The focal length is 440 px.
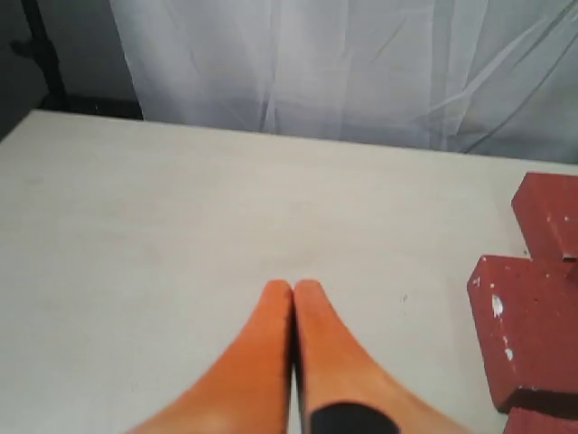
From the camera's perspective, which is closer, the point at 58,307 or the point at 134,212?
the point at 58,307

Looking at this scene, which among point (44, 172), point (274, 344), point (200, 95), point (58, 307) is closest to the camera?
point (274, 344)

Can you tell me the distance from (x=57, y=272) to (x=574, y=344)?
17.08 inches

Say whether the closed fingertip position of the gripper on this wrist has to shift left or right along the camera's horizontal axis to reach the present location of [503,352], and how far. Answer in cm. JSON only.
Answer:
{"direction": "right", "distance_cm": 15.8}

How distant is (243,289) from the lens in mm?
409

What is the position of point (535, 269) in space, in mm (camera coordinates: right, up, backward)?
(210, -62, -381)

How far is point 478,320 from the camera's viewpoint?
1.266 ft

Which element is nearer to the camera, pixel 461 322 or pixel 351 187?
pixel 461 322

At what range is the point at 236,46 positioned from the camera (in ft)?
1.84

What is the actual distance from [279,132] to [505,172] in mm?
300

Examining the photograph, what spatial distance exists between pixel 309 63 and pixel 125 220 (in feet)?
0.96

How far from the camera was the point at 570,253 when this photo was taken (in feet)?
1.28

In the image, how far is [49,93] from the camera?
0.66 m

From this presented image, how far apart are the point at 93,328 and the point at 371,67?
42.1cm

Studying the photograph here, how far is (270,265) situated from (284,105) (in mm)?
261

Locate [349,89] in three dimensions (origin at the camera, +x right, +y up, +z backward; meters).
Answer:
(0.081, 0.139, -0.580)

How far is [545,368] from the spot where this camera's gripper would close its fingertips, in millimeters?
281

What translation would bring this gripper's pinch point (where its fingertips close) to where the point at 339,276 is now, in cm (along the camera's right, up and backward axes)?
(4.7, -4.4, -30.5)

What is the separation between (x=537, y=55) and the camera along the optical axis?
1.711 feet

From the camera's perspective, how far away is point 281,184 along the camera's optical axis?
1.692ft

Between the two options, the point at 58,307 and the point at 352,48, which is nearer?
the point at 58,307

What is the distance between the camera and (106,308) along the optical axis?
38.8 cm

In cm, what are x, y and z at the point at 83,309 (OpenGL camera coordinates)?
(-17.6, -9.7, -38.7)

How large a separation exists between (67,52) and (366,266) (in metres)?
0.50

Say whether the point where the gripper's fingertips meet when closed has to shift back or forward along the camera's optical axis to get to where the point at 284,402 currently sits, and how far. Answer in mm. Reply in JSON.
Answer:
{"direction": "back", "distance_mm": 53}

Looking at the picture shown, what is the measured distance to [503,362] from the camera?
1.087 ft

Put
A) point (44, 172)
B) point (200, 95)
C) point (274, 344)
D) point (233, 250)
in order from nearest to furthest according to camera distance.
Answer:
point (274, 344), point (233, 250), point (44, 172), point (200, 95)
